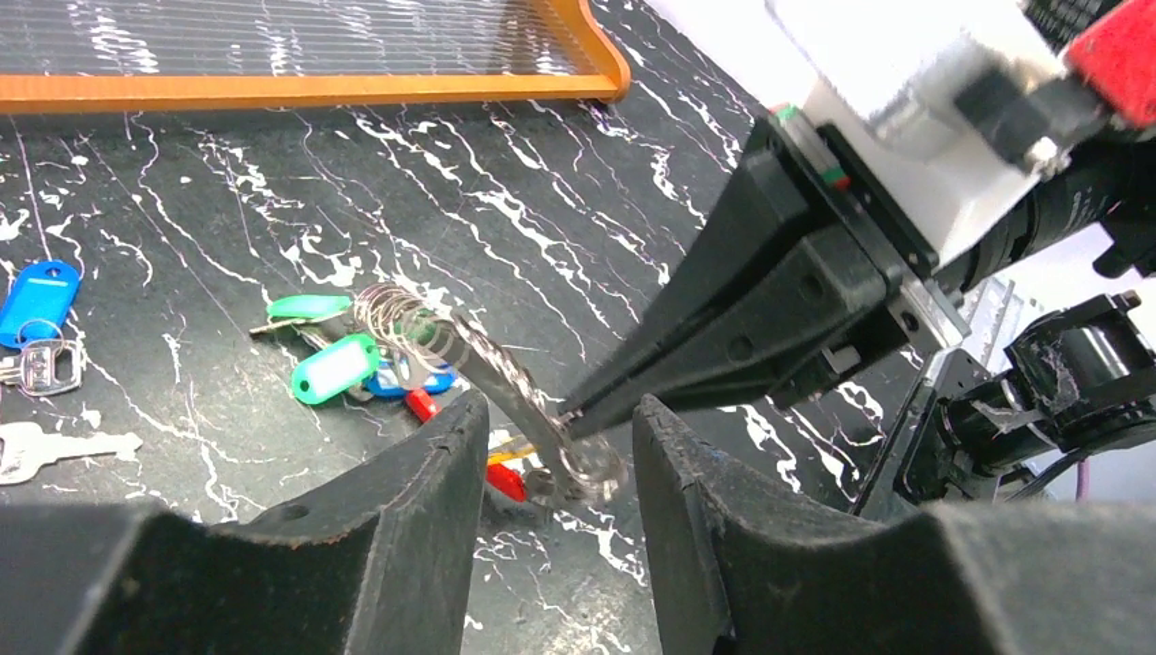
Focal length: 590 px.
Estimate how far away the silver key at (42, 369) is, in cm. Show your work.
Physical size ≈ 2.5 cm
Opposite edges: (42, 340), (42, 395)
Size in the image = 395 - 340 = 55 px
Distance from the camera = focal length · physical size / size in the image = 590 · 2.5 / 55 = 26.8 cm
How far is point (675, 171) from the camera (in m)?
0.523
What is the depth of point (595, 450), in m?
0.238
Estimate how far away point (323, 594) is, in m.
0.051
